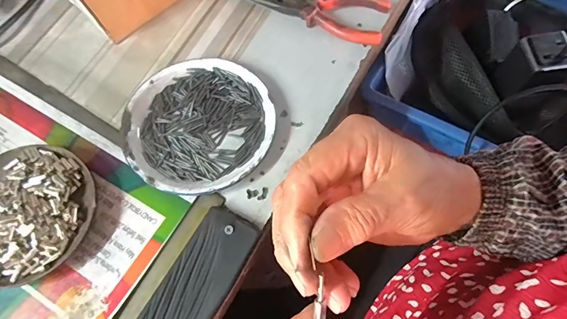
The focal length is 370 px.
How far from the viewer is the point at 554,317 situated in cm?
20.0

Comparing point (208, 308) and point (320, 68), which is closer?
point (208, 308)

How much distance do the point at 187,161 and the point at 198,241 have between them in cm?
7.5

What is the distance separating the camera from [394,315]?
0.337m

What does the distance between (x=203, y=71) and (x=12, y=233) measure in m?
0.206

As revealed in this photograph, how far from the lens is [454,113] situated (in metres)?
0.465

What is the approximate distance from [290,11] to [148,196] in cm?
23.2

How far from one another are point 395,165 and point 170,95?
0.824 feet

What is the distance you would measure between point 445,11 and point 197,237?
41.7cm

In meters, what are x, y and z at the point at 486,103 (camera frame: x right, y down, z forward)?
(0.263, -0.072, 0.457)

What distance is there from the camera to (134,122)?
353 millimetres

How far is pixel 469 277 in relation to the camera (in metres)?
0.307

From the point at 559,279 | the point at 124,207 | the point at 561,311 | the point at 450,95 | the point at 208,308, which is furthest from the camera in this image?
the point at 450,95

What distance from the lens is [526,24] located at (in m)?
0.514

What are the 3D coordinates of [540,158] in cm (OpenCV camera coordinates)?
(19.8, -0.1, 26.9)

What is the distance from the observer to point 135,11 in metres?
0.388

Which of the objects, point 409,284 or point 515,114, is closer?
point 409,284

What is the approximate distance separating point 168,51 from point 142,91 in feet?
0.194

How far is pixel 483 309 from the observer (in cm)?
25.1

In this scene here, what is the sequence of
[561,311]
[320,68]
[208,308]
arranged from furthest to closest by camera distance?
[320,68] → [208,308] → [561,311]

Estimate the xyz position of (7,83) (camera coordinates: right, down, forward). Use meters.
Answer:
(-0.268, -0.074, 0.386)

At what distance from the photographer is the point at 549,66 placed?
1.266ft

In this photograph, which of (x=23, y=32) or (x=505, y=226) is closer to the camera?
(x=505, y=226)
